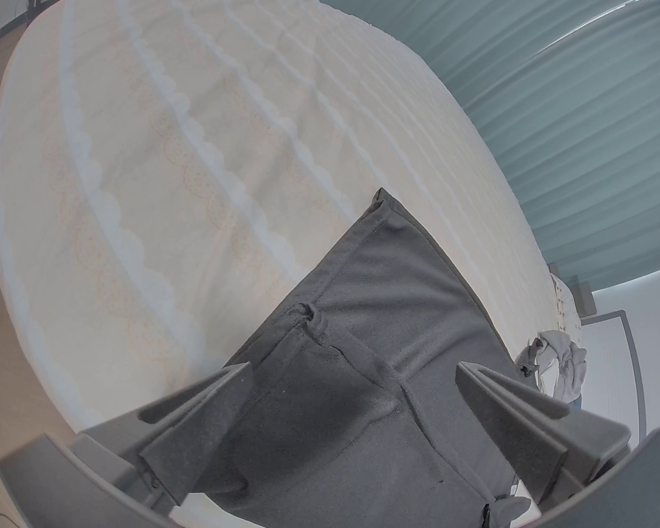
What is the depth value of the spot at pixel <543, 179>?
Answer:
It's 96.3 centimeters away.
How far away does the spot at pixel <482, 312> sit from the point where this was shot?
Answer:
Close to 26.8 centimeters.
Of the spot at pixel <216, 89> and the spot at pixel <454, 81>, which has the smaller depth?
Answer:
The spot at pixel <216, 89> sits closer.
